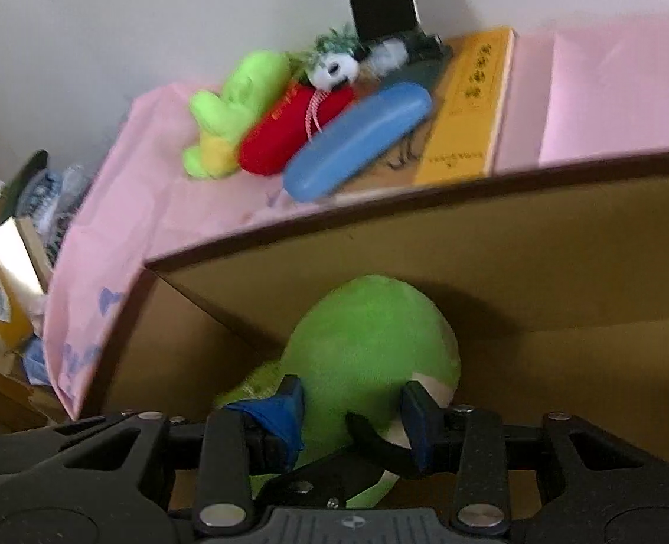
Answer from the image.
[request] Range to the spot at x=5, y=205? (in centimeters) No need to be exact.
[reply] 70 cm.
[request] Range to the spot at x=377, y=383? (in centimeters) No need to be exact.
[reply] 13 cm.
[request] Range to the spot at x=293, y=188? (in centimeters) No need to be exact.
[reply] 36 cm.
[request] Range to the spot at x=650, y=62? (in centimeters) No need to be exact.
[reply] 27 cm.
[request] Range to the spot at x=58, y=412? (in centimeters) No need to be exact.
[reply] 102 cm.
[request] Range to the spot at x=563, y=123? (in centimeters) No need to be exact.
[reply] 27 cm.
